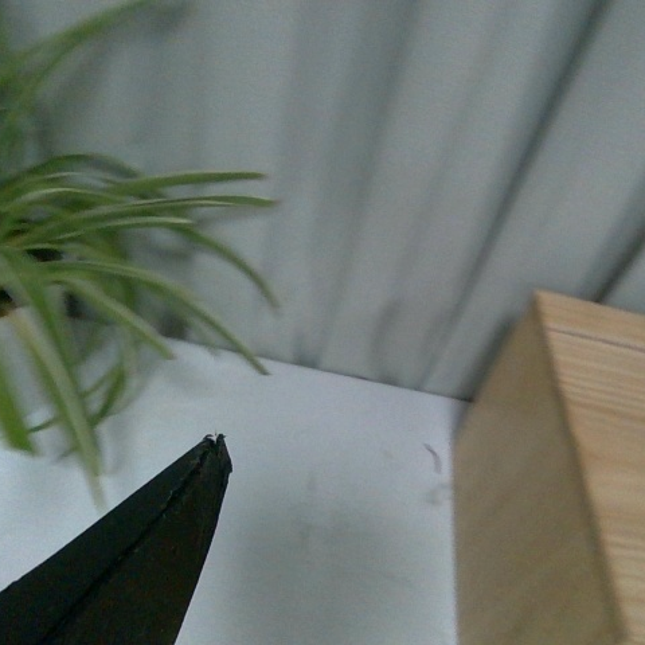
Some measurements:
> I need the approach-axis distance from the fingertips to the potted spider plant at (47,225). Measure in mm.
Roughly 309 mm ahead of the tips.
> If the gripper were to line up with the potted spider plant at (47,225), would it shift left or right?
That's left.
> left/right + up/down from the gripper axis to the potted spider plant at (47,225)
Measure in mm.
The gripper should go 263 mm to the left and 62 mm down.
